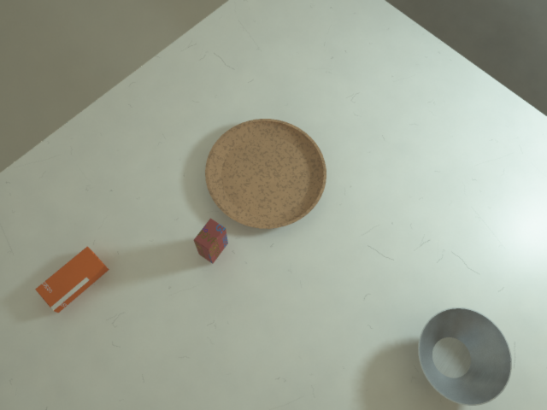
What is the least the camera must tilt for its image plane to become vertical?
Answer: about 68 deg
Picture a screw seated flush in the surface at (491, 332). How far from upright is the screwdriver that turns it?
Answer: about 59 deg
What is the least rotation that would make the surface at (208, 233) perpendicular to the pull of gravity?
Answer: about 0 deg
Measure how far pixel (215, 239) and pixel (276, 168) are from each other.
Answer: about 128 millimeters
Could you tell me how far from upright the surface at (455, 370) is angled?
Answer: about 90 deg
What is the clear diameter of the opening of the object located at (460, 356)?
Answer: about 86 millimeters
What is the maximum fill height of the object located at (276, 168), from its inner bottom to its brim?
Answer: about 10 millimeters
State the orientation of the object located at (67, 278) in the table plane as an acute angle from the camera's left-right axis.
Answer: about 45 deg
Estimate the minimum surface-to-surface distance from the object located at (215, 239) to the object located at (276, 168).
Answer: about 22 millimeters
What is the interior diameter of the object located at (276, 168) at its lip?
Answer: about 129 millimeters
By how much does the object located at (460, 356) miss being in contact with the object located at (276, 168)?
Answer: about 162 millimeters
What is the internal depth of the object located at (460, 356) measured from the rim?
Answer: about 33 millimeters
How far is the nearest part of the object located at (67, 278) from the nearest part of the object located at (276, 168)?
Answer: about 130 millimeters
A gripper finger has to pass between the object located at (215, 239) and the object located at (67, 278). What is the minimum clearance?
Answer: about 94 millimeters
